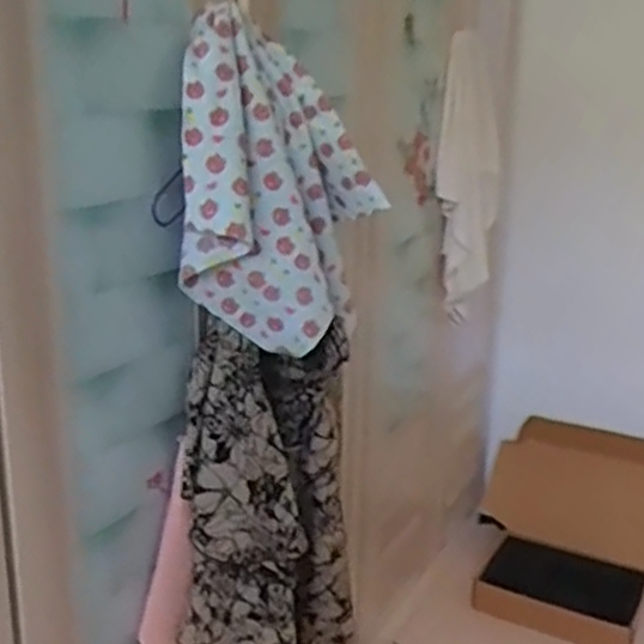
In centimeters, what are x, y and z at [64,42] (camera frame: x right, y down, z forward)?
(-25.1, -27.2, 79.6)

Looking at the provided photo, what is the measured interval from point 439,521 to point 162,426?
1178mm

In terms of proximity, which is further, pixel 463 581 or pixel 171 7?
pixel 463 581

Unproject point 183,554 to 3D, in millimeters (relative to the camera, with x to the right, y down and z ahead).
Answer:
(-172, 289, 1036)

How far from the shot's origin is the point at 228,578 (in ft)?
3.474

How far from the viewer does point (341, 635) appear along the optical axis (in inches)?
49.67

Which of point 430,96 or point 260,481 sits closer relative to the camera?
point 260,481

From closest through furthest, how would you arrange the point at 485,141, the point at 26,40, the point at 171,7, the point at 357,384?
the point at 26,40
the point at 171,7
the point at 357,384
the point at 485,141

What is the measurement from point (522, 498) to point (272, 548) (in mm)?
1332

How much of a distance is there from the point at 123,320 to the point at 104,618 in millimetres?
368

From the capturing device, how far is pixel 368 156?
145.5 cm

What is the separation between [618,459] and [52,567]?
1621 mm

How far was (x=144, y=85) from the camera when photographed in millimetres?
921

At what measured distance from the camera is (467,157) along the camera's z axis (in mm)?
1705

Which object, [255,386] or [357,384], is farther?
[357,384]

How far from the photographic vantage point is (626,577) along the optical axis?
2.029 m

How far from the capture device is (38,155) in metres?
0.786

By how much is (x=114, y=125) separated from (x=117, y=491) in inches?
16.86

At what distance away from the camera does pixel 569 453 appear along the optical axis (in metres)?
2.220

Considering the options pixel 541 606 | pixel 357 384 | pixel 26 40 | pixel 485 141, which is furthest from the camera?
pixel 541 606

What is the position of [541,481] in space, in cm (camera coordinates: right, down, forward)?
(58.5, 42.6, 222.9)

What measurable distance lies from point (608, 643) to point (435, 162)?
1140mm

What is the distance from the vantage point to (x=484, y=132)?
5.625ft
